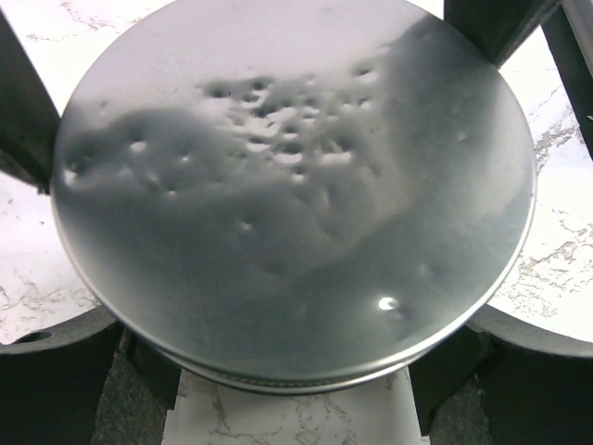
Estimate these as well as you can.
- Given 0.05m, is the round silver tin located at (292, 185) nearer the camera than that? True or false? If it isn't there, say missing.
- False.
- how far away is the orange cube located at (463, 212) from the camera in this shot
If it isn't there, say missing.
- missing
